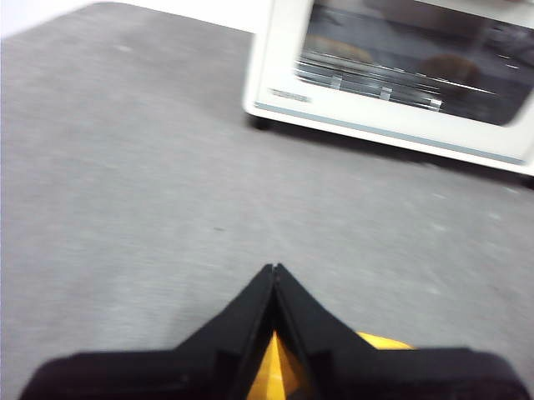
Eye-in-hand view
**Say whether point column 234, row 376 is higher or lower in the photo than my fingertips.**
lower

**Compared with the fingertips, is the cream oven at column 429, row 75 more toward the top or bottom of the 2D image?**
top

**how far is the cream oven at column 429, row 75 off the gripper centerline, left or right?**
14.6 cm to the right

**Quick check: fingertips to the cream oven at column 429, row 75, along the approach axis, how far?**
27.2 cm

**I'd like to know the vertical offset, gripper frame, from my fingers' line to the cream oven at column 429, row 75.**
5.6 cm up

